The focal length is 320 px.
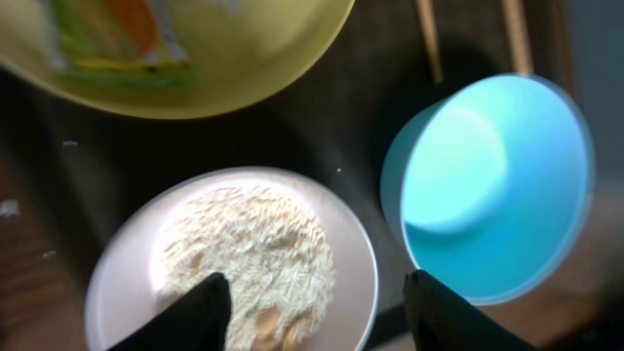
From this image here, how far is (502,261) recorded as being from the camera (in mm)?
187

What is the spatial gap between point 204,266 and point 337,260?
68mm

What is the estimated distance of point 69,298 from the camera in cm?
15.6

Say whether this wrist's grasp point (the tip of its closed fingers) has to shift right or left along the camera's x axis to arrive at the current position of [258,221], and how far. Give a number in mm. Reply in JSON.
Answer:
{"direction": "left", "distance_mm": 27}

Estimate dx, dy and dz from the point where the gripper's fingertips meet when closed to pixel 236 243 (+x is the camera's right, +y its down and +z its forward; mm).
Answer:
(-39, 0, 66)

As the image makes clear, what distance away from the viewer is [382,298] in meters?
0.205

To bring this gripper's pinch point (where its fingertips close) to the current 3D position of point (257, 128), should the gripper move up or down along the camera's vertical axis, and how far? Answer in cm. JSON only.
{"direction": "up", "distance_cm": 5.9}

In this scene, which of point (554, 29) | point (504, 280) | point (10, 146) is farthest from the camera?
point (554, 29)

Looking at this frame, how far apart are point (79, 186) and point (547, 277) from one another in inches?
12.52

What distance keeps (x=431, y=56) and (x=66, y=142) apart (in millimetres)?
198

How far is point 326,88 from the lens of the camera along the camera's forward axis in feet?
0.572

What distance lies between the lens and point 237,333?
0.164m

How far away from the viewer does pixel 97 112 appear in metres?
0.147

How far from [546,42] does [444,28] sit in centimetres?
8.0

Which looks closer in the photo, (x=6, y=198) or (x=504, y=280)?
(x=6, y=198)

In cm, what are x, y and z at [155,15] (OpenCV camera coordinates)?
(-7.1, -7.2, 14.1)

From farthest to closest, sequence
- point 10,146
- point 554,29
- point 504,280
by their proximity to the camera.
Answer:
point 554,29 > point 504,280 > point 10,146

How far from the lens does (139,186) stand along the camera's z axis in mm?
157

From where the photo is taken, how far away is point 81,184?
15.0 cm

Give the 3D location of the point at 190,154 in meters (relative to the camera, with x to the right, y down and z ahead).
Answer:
(-0.063, -0.011, 0.161)

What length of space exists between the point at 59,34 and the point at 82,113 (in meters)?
0.034

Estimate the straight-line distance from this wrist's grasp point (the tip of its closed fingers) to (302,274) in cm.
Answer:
7.7

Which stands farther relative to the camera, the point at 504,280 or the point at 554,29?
the point at 554,29

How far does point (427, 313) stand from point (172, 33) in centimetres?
15.3

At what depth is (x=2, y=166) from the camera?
0.141m

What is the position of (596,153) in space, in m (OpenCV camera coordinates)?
(0.209, -0.017, 0.232)

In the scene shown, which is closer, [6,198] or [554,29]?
[6,198]
